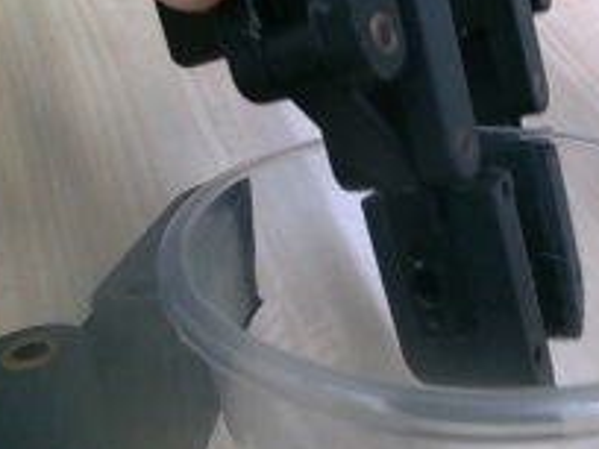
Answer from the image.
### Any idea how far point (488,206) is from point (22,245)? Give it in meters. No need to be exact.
0.15

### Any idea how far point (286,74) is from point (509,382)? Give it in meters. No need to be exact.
0.05

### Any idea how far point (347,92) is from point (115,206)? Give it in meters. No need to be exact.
0.13

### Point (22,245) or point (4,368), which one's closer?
point (4,368)

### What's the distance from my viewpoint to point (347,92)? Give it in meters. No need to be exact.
0.08

